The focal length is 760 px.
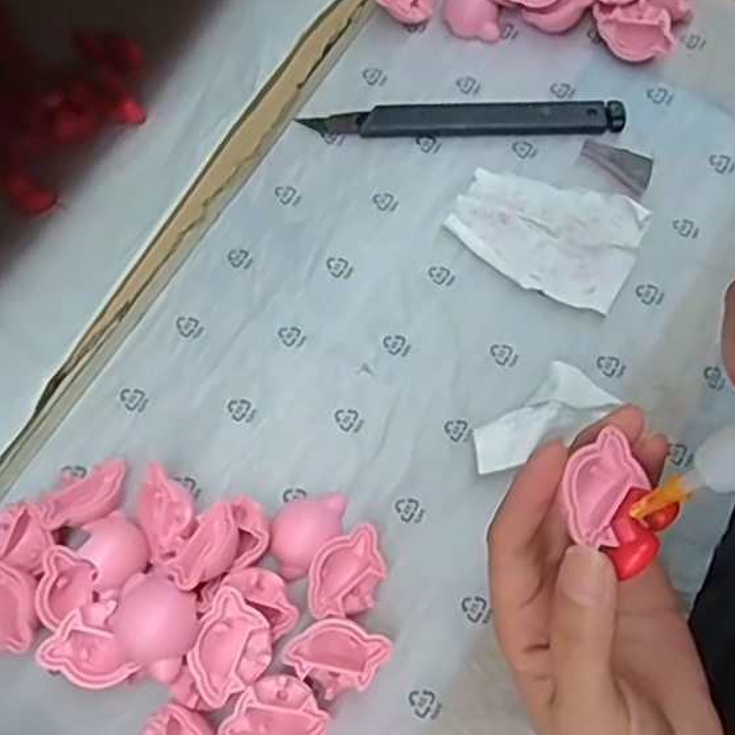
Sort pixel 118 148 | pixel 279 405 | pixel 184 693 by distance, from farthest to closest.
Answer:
pixel 118 148, pixel 279 405, pixel 184 693

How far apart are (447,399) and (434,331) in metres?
0.030

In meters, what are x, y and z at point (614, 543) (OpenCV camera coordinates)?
(0.068, 0.048, 0.205)

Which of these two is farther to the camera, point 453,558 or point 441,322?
point 441,322

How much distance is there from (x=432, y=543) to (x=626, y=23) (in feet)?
0.870

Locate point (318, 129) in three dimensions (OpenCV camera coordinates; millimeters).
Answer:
(-23, -113, 371)

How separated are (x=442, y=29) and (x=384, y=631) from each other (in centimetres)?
29.0

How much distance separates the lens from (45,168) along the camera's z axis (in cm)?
35.6

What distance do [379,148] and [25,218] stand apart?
6.32 inches

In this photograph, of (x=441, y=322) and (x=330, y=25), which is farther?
(x=330, y=25)

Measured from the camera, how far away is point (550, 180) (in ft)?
1.145

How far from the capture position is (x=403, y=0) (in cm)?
38.0

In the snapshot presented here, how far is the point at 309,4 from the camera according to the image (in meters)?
0.374

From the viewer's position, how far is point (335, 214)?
0.353 metres

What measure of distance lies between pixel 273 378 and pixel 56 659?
130 millimetres

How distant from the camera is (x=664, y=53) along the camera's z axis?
359 mm

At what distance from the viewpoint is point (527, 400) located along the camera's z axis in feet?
1.028

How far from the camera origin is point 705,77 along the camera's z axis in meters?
0.361

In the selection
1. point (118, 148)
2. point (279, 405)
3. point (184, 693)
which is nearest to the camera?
point (184, 693)

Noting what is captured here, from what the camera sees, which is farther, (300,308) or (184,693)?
(300,308)

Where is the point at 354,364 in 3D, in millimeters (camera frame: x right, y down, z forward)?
(-5, -1, 326)

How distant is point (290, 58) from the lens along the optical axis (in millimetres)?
359

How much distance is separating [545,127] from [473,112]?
0.115 feet
